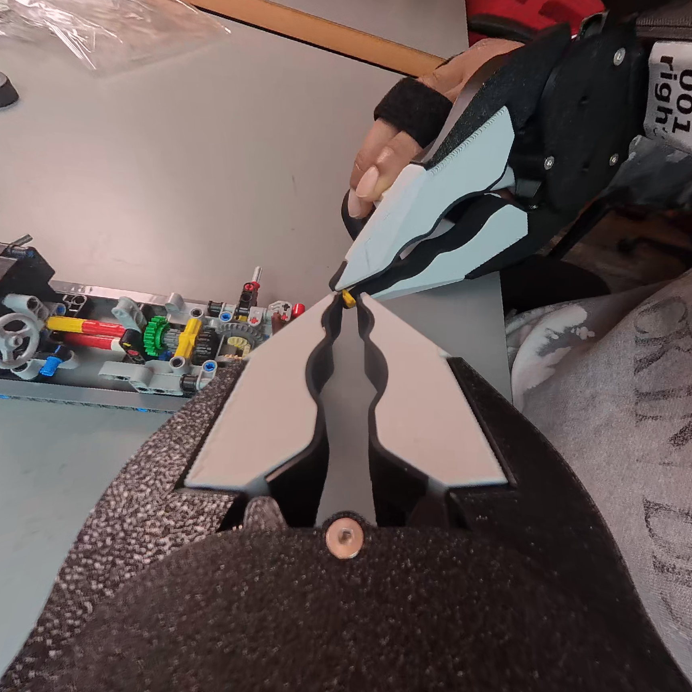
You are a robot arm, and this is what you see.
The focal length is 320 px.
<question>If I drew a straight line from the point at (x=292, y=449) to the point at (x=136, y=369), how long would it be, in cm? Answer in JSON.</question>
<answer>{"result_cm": 13.5}</answer>
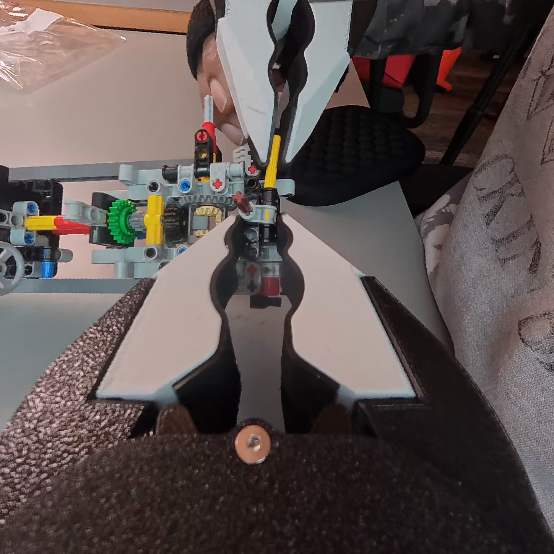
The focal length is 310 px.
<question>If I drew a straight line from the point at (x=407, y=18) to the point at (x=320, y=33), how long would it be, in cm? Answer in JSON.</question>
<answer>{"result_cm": 20.1}</answer>
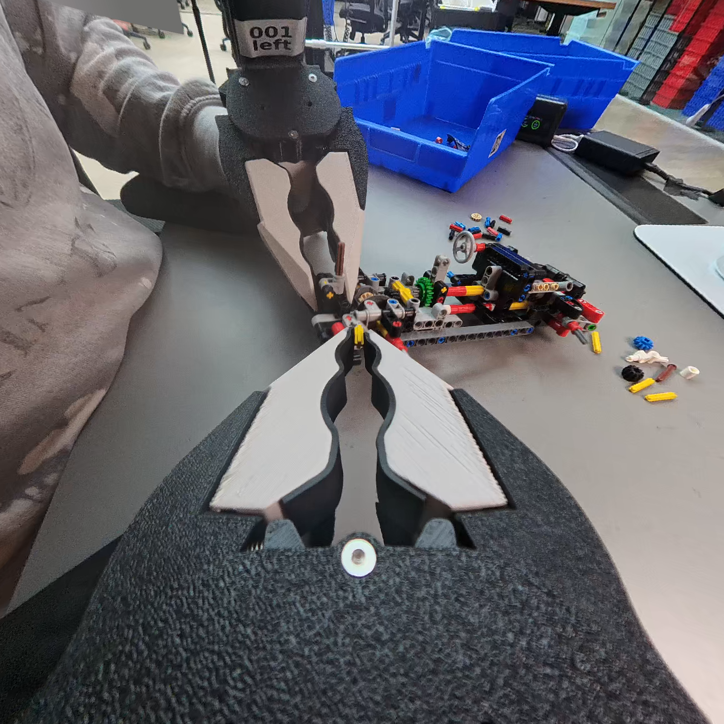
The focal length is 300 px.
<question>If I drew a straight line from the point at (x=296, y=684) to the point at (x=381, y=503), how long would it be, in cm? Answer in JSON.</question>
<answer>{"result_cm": 4.2}</answer>
